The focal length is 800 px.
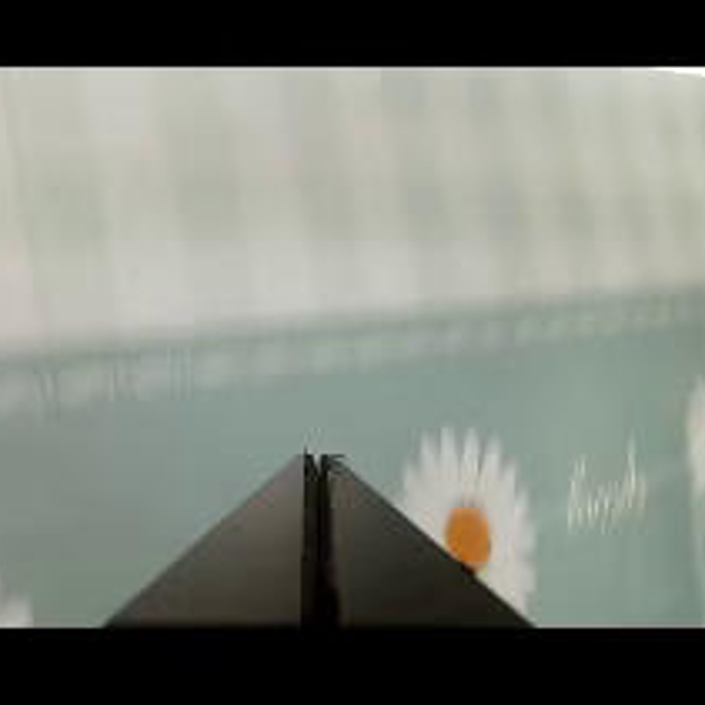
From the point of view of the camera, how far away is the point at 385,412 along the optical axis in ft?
1.55

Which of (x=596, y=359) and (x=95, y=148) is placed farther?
(x=596, y=359)

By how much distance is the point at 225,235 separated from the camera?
1.389ft

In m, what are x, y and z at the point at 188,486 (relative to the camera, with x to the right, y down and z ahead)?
(-0.080, 0.065, 0.388)

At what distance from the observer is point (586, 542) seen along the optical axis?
557 millimetres

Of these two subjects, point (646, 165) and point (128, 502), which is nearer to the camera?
point (128, 502)

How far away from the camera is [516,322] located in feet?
1.82

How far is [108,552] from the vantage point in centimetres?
35.9

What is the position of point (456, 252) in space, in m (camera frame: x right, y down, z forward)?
(0.068, -0.066, 0.528)

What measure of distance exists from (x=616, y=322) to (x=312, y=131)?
29.4 cm

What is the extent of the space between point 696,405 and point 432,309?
293mm

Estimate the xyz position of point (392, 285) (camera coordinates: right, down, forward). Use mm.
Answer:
(24, -41, 490)

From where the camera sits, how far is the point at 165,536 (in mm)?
376

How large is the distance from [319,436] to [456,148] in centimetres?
22.7

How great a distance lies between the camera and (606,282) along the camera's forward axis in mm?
624

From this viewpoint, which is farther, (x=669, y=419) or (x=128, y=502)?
(x=669, y=419)

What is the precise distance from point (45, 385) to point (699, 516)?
517 mm

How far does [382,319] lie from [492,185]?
0.482 feet

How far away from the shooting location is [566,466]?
1.836 ft

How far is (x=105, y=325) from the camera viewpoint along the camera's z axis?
0.38 m

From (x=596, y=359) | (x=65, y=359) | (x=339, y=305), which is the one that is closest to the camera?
(x=65, y=359)

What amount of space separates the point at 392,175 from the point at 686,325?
32.4cm

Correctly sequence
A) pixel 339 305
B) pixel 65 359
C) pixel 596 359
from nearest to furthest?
pixel 65 359 → pixel 339 305 → pixel 596 359
